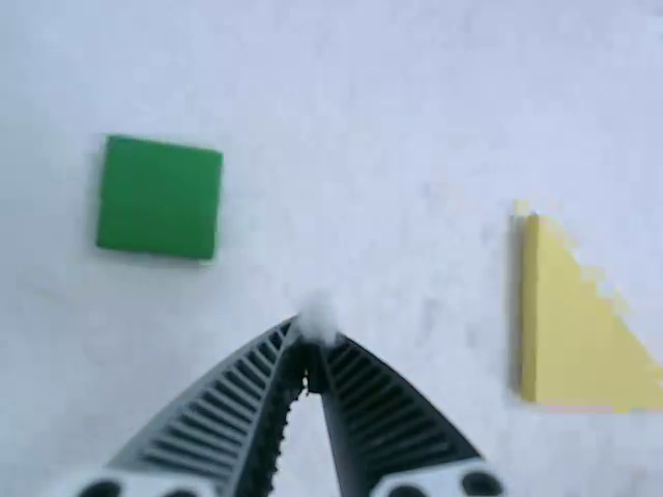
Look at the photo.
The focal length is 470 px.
[INFO] the green square at <161, 198> width (real): 1.4 inches
